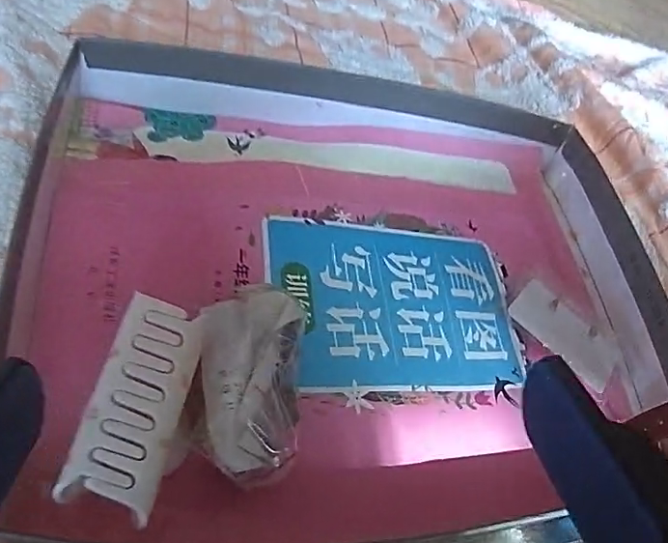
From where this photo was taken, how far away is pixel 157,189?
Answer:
10.3 inches
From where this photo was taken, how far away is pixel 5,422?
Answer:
3.5 inches
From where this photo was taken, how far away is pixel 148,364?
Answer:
6.9 inches
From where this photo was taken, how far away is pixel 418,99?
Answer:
12.7 inches
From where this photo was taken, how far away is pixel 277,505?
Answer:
7.9 inches
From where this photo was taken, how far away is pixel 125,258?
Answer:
9.3 inches
